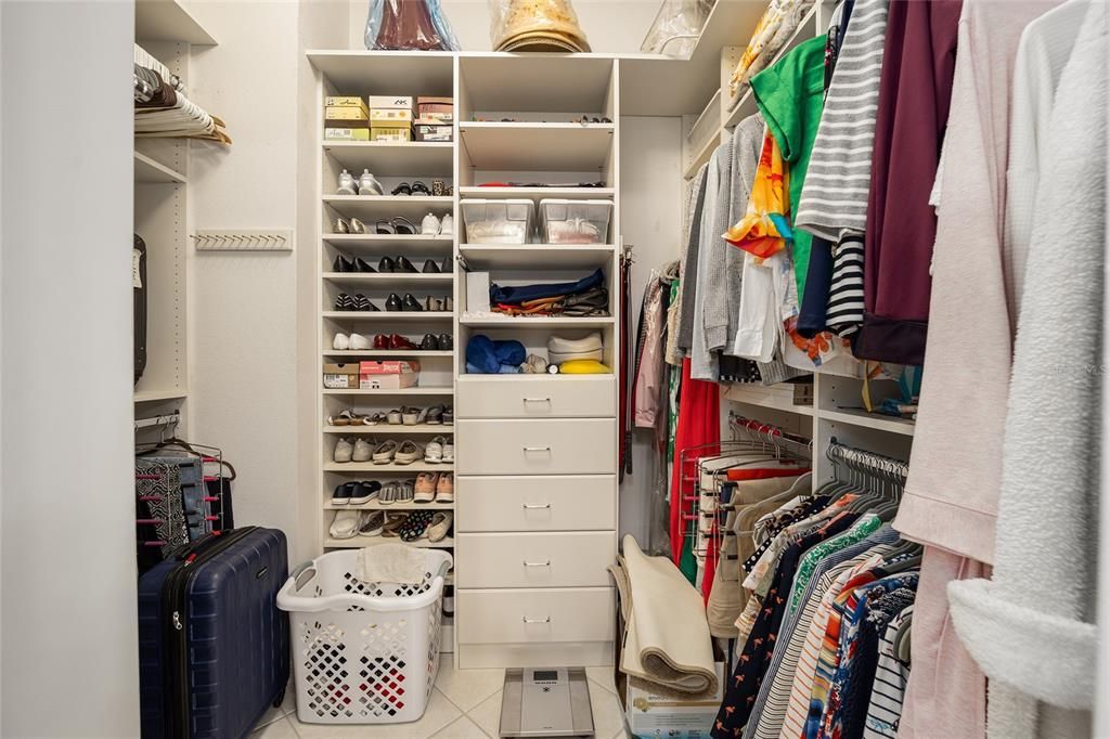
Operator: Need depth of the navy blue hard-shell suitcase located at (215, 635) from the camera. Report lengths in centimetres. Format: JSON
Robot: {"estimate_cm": 178.3}
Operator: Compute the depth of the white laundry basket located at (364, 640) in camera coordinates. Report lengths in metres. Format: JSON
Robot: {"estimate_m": 2.049}
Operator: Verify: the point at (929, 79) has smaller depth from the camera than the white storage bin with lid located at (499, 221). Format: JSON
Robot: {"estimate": true}
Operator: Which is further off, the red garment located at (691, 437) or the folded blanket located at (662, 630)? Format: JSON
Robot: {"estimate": "red garment"}
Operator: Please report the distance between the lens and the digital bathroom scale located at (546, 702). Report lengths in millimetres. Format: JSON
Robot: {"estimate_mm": 2164}
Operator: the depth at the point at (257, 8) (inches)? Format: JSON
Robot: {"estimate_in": 89.8}
